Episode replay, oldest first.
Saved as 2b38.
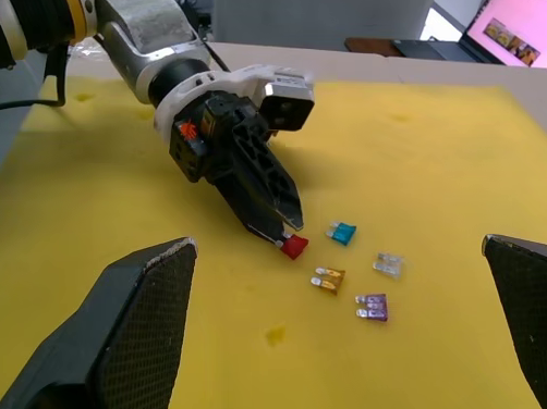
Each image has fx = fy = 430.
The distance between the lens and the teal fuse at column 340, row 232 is 0.298 m.
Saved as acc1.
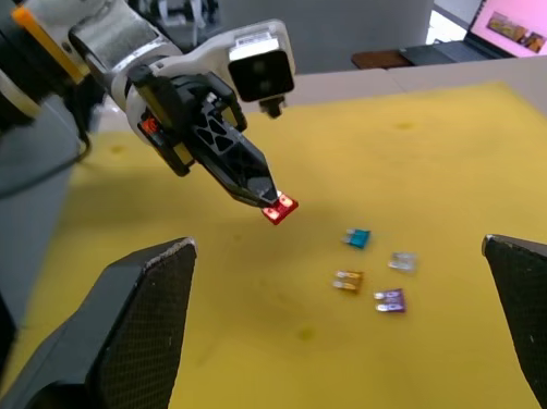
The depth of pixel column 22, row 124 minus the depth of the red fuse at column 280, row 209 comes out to 0.078 m.
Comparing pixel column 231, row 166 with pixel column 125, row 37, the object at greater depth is pixel column 125, row 37.
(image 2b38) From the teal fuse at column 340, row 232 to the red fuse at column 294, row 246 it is 0.037 m.
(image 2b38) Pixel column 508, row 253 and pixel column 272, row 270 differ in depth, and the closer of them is pixel column 508, row 253.
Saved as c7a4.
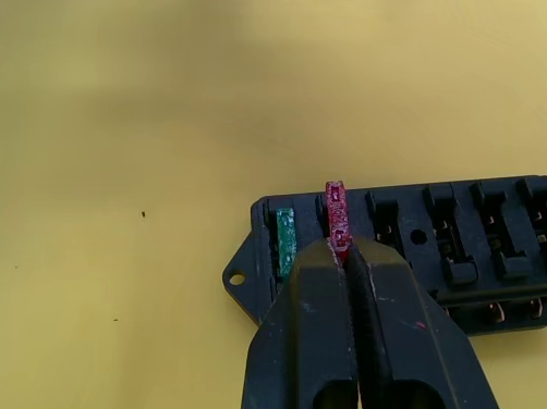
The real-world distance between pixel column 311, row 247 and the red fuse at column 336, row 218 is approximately 0.019 m.
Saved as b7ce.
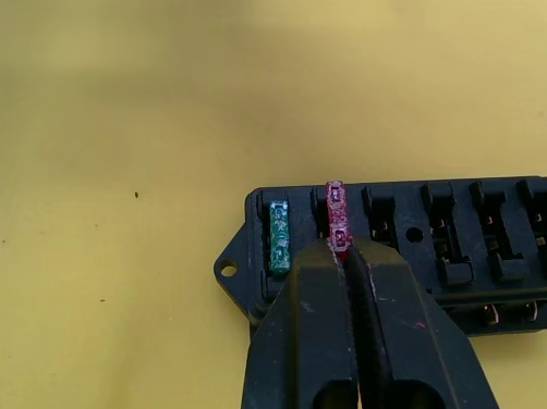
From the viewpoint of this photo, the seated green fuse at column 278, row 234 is 0.121 m away.
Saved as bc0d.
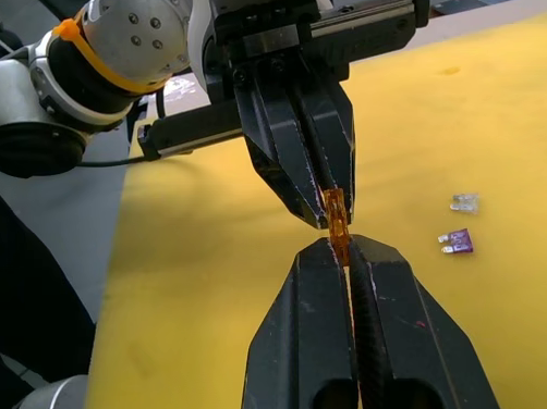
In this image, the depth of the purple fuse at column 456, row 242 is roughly 0.270 m.
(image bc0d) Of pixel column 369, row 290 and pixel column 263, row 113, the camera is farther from pixel column 263, row 113.
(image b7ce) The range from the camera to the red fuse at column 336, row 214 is 0.107 m.
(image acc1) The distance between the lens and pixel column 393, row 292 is 0.291 m.
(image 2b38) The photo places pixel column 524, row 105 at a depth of 0.528 m.
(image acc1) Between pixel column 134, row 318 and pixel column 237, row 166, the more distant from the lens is pixel column 237, row 166.
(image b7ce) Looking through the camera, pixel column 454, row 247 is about 0.125 m away.
